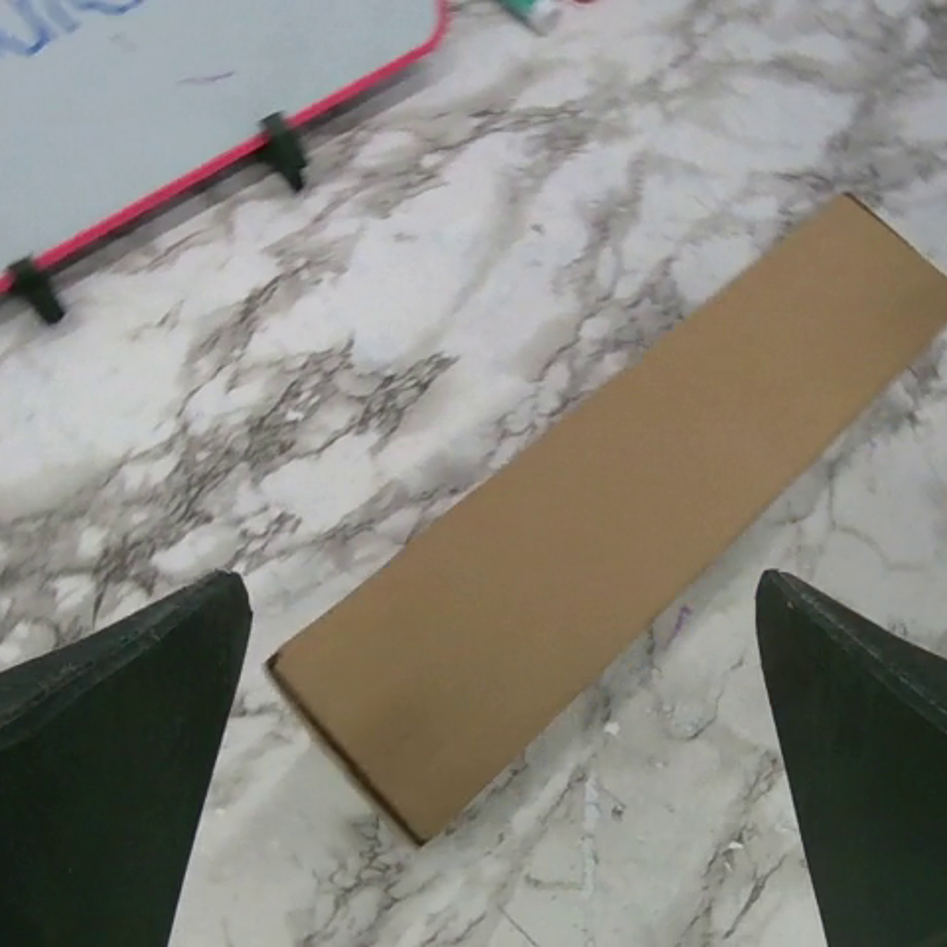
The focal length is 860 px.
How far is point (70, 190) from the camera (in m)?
0.416
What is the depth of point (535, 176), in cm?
52.4
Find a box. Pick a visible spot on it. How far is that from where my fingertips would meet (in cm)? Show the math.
Where the fingertips would meet: pixel (498, 591), depth: about 14.9 cm
Box: pixel (437, 669), depth: about 22.2 cm
Ahead = object depth - fingertip depth = 22.2 - 14.9 = 7.3 cm
Right of the fingertips: about -2.0 cm
Down from the fingertips: about 3.0 cm
Straight-line distance = sqrt(ahead^2 + right^2 + down^2) = sqrt(7.3^2 + (-2.0)^2 + 3.0^2) = 8.1 cm
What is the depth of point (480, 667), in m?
0.223
